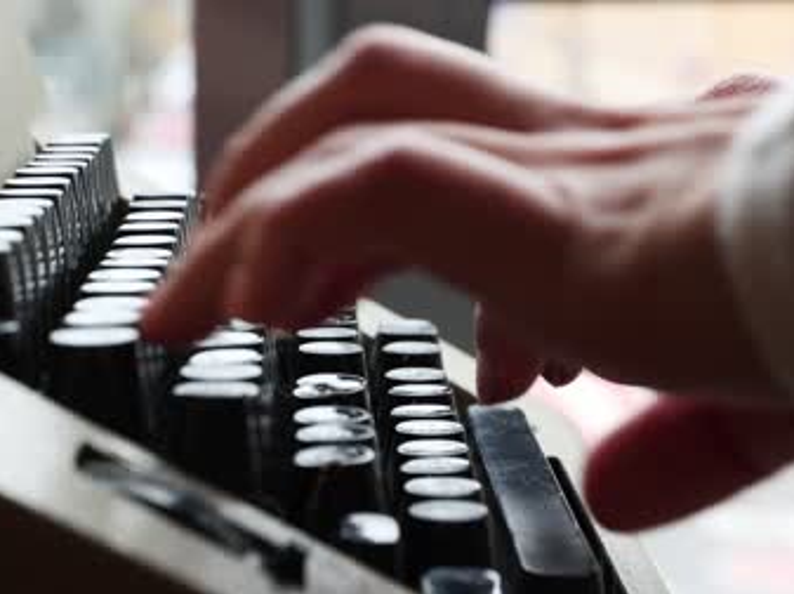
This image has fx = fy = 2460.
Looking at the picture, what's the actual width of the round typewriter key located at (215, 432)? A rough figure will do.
Approximately 1 cm
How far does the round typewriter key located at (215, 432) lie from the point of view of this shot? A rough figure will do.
Approximately 39 cm
